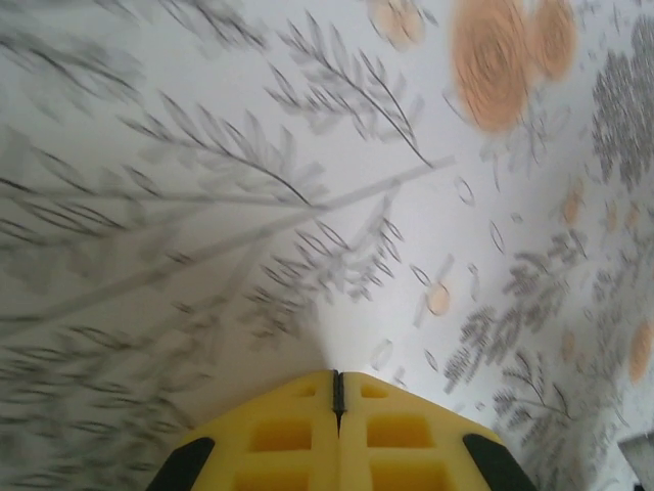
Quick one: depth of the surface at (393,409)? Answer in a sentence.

The camera is separated from the surface at (393,409) by 7 cm.

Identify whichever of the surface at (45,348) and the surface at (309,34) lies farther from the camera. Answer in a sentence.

Of the surface at (45,348) and the surface at (309,34), the one sitting further away is the surface at (309,34).

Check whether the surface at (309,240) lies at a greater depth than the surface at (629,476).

nope

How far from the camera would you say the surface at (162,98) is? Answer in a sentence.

The estimated depth of the surface at (162,98) from the camera is 7 cm.

